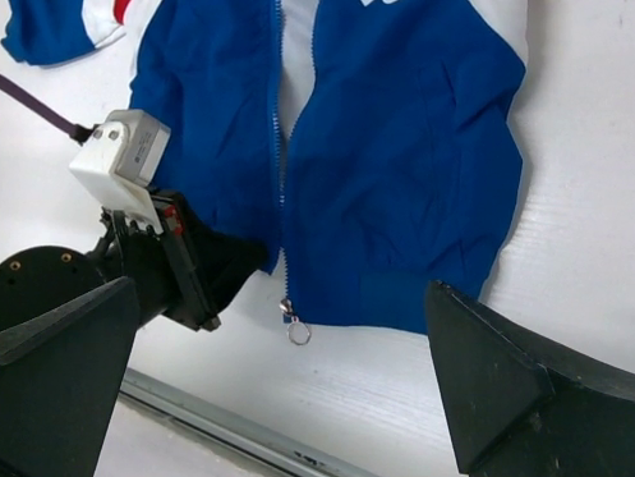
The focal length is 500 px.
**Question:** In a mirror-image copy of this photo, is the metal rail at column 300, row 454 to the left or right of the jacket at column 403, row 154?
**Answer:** Right.

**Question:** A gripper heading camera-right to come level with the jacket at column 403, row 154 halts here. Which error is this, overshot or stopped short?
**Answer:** Stopped short.

